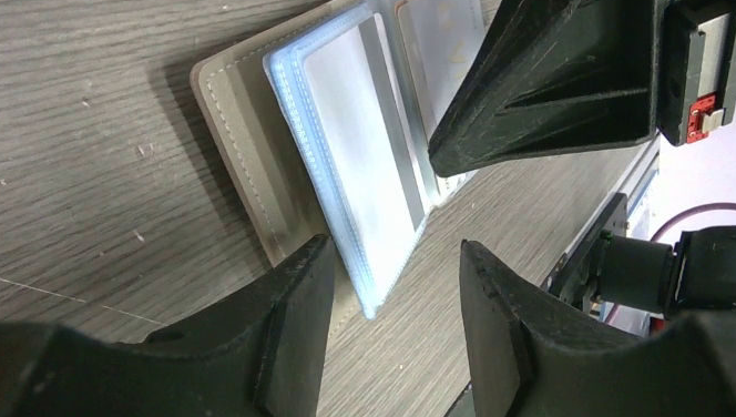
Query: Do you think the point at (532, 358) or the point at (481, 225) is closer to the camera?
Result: the point at (532, 358)
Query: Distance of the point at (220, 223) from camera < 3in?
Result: no
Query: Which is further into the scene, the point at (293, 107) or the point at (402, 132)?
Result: the point at (402, 132)
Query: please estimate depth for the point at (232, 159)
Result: approximately 5.5in
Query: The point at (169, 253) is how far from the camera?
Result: approximately 5.4in
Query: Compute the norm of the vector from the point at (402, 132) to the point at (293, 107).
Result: approximately 2.2in
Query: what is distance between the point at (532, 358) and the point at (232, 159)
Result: approximately 4.1in
